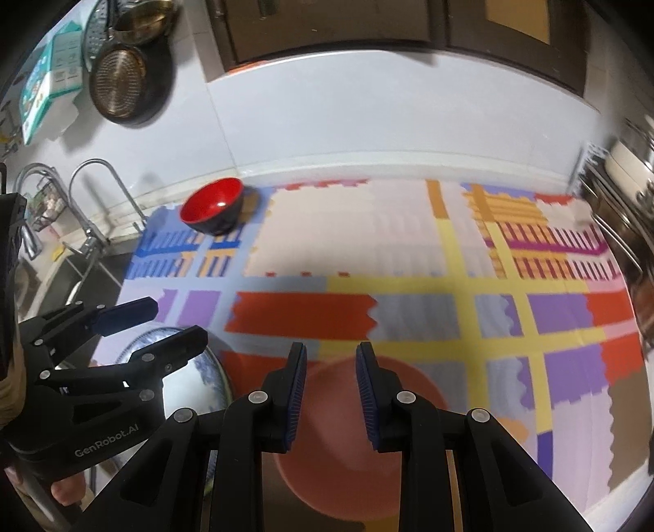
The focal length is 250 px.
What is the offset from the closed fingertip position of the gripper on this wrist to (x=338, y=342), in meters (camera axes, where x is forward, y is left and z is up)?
(0.122, -0.006, -0.025)

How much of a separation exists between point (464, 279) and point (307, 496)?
0.899 ft

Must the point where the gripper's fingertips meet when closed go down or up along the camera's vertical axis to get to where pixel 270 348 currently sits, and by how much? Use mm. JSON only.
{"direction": "down", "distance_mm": 34}

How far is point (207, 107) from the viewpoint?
308 mm

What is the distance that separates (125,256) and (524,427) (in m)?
0.753

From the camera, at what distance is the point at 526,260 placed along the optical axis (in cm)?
27.5

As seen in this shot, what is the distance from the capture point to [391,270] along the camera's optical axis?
295 mm

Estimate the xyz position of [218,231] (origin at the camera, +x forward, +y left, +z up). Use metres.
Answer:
(0.358, 0.173, 0.078)

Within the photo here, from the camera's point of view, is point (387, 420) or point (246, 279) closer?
point (387, 420)

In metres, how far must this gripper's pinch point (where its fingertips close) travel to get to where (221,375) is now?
0.148

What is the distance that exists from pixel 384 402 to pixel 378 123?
1.270 feet

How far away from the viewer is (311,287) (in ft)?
0.973

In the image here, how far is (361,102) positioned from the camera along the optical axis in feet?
1.000

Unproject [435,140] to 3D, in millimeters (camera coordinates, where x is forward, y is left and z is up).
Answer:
(339, -170, 230)

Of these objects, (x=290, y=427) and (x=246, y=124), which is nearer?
(x=290, y=427)

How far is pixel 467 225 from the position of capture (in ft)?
1.064

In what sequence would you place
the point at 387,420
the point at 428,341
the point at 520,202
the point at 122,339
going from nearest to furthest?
the point at 387,420, the point at 428,341, the point at 122,339, the point at 520,202

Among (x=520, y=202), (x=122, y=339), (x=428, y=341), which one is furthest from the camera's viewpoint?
(x=520, y=202)

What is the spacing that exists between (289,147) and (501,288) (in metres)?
0.383

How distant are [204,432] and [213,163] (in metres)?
0.471

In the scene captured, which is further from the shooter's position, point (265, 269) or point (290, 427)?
point (265, 269)

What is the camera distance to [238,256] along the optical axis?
0.345 metres

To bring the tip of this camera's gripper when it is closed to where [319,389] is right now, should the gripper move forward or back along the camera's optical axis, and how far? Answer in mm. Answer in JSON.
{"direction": "forward", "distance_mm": 46}

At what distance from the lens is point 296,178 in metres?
0.412

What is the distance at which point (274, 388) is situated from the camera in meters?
0.083

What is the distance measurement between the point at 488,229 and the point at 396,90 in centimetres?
24.7

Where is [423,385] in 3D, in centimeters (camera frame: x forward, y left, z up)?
(15.7, -6.4, -7.2)
